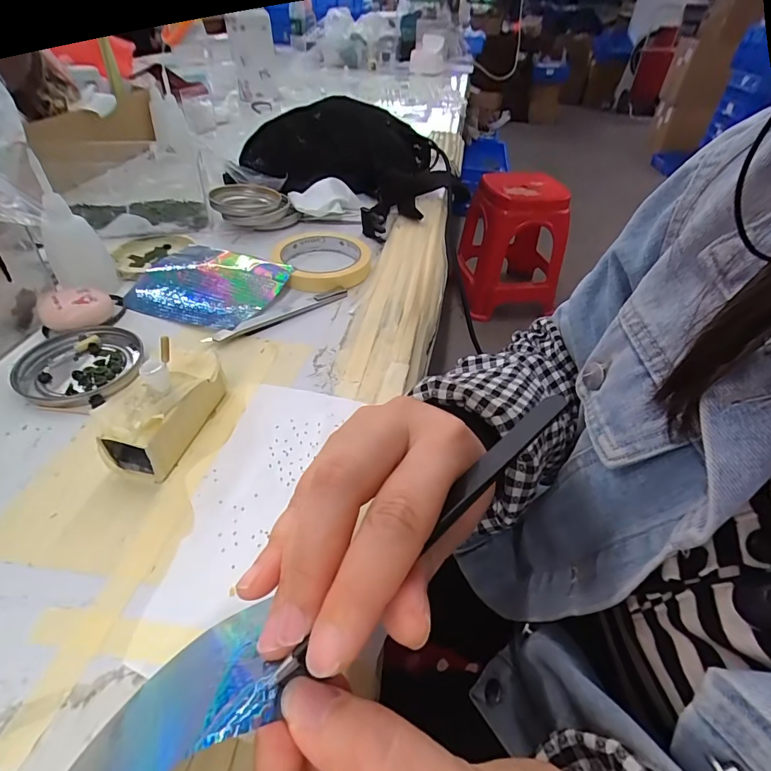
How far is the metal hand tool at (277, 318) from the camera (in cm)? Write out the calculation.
Edges: (208, 342), (347, 290)
True size across the view ≈ 12.7 cm
Size in pixels = sqrt((347 - 208)^2 + (342 - 290)^2) = 148 px
Focal length ≈ 430 px
Depth = focal length * true size / size in pixels = 430 * 12.7 / 148 = 36.9 cm
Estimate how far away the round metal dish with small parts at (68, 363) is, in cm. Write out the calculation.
Edges: (9, 383), (144, 358)
True size across the view ≈ 9.8 cm
Size in pixels = sqrt((144 - 9)^2 + (383 - 358)^2) = 137 px
Depth = focal length * true size / size in pixels = 430 * 9.8 / 137 = 30.8 cm
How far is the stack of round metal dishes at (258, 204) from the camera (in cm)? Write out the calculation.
Edges: (210, 207), (292, 207)
True size across the view ≈ 9.6 cm
Size in pixels = 292 - 210 = 82 px
Depth = focal length * true size / size in pixels = 430 * 9.6 / 82 = 50.3 cm
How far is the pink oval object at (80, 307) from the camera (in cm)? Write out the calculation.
Edges: (35, 310), (115, 310)
True size across the view ≈ 6.3 cm
Size in pixels = 115 - 35 = 80 px
Depth = focal length * true size / size in pixels = 430 * 6.3 / 80 = 33.9 cm
